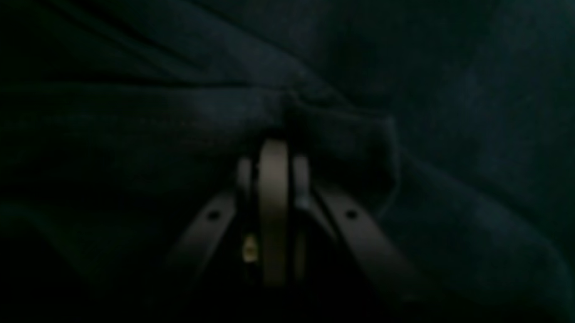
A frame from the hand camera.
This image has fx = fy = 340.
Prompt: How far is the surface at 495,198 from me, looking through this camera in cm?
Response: It's about 12.7 centimetres away.

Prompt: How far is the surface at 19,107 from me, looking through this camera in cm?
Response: It's about 10.8 centimetres away.

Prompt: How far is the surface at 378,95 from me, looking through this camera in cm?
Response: It's about 12.3 centimetres away.

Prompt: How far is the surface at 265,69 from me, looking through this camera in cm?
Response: It's about 11.7 centimetres away.

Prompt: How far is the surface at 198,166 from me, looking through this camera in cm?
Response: It's about 11.7 centimetres away.

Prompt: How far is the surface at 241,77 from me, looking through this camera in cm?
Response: It's about 11.7 centimetres away.

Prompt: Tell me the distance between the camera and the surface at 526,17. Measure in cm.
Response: Close to 12.1 centimetres.

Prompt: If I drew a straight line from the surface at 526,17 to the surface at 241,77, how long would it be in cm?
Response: roughly 10.0 centimetres

